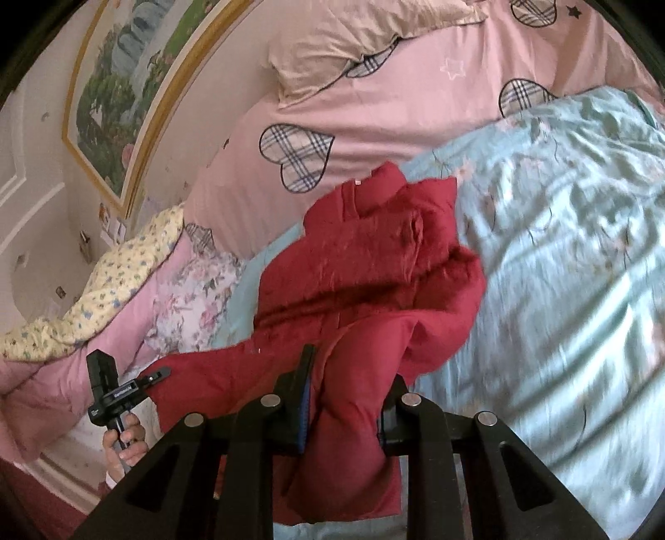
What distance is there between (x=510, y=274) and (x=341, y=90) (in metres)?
0.527

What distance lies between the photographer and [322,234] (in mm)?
467

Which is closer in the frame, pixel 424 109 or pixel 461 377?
pixel 461 377

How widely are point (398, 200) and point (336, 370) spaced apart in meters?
0.357

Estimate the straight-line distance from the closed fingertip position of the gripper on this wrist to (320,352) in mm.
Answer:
27

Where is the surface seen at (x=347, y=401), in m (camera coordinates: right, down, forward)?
(0.003, 0.038, 0.077)

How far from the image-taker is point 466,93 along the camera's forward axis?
0.392 metres

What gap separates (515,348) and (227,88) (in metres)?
1.050

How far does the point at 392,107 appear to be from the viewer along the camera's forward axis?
0.463 meters

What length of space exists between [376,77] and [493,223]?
1.385ft

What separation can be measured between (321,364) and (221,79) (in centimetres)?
102.2

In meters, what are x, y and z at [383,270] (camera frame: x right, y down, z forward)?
(0.065, -0.020, 0.352)

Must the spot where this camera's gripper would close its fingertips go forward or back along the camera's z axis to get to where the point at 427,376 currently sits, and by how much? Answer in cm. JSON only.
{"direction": "forward", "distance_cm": 11.2}

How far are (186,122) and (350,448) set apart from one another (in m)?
1.208

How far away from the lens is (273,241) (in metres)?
0.821

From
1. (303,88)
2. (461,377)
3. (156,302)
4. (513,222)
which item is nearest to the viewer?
(461,377)

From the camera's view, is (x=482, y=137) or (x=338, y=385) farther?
(x=482, y=137)

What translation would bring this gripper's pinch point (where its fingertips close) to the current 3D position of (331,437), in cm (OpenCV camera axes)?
(-0.3, 1.2, -5.8)

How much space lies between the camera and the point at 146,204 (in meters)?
1.177

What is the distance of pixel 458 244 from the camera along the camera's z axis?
30.2 centimetres

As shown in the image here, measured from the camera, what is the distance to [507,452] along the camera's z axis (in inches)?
2.00

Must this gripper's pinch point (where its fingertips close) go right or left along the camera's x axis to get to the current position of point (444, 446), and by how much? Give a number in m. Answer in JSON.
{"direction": "right", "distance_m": 0.028}

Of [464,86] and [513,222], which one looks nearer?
[513,222]

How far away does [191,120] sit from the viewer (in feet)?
2.527

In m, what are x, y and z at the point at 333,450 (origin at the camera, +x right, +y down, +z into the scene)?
(-0.001, 0.052, 0.068)

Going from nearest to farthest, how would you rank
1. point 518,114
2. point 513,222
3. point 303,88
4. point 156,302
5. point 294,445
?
point 294,445, point 513,222, point 518,114, point 303,88, point 156,302

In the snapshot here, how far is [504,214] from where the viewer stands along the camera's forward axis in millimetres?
299
